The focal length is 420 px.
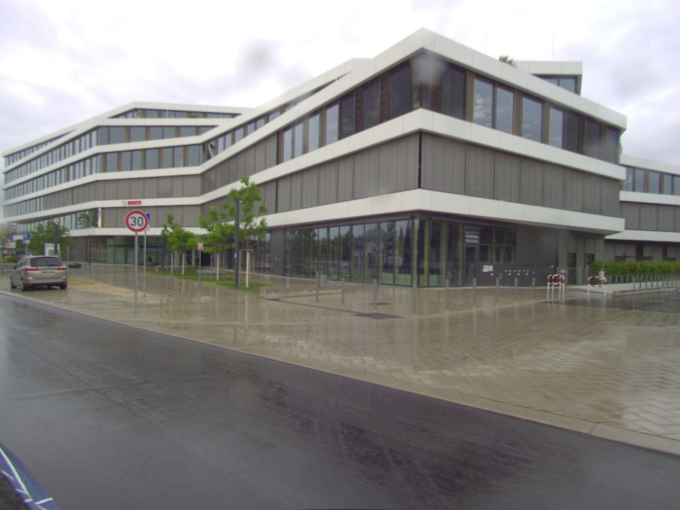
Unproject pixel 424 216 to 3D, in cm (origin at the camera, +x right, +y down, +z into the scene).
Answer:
(471, -208, 2335)

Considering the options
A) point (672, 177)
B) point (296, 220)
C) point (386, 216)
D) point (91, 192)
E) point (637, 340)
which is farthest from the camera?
point (91, 192)

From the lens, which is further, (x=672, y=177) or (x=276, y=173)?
(x=672, y=177)

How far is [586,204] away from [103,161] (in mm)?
67272

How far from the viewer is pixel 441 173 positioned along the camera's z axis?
23917 millimetres

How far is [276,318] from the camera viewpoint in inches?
458

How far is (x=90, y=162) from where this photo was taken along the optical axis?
2770 inches

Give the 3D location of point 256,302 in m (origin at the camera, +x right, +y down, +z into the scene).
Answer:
(-3.38, 1.87, 17.35)

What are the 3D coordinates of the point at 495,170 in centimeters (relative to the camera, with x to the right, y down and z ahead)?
(979, -520, 2656)

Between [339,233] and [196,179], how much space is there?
37519 millimetres

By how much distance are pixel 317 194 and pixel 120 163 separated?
47.9 metres

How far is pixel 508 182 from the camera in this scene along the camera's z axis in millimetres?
27362

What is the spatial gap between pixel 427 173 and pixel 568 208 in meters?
14.6

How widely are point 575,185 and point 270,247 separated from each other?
27.1 m

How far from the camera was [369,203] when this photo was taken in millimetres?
26064

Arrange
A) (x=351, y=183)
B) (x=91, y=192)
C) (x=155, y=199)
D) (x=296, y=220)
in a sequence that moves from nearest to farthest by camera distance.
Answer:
(x=351, y=183) → (x=296, y=220) → (x=155, y=199) → (x=91, y=192)

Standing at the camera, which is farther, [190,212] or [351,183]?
[190,212]

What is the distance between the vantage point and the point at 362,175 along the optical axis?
27380 millimetres

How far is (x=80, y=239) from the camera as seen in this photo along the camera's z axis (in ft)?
237

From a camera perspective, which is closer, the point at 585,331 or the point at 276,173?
the point at 585,331

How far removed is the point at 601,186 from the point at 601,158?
7.33ft

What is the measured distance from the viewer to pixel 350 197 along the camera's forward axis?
28.4 m

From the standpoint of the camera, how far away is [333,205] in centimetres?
3030
